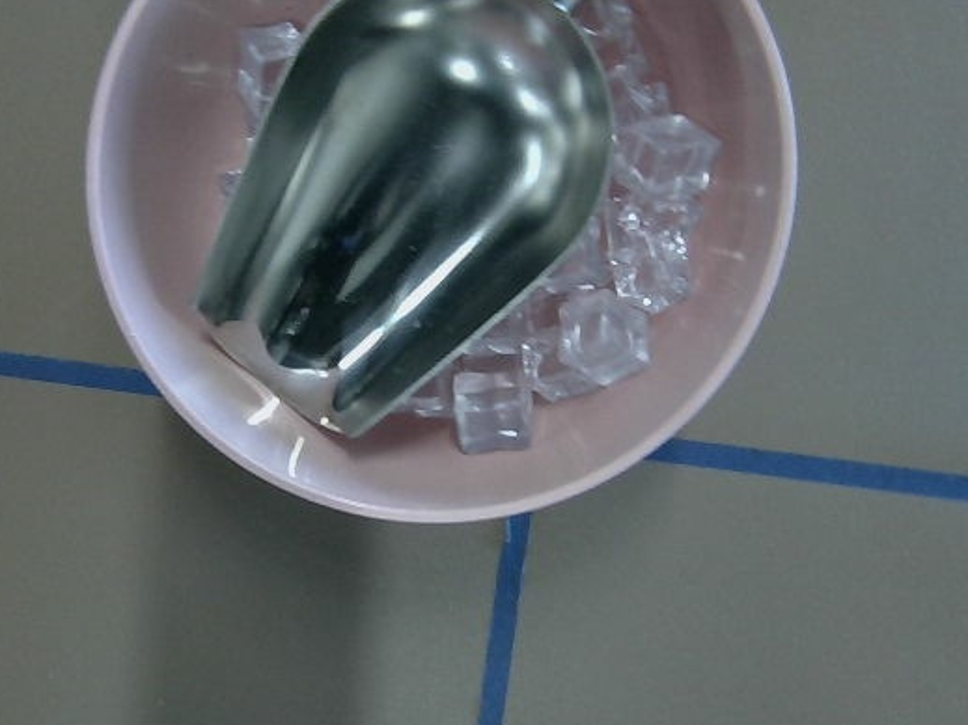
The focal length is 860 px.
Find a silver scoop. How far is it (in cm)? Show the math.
Location: (428, 172)
Edges: (289, 71), (590, 211)
Size in the image = √((590 - 289)² + (211 - 71)²) = 332 px
Actual size ≈ 9.5 cm
Depth = focal length · actual size / size in the image = 860 · 9.5 / 332 = 24.6 cm
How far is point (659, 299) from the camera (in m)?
0.285
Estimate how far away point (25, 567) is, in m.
0.350
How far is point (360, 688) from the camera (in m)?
0.342
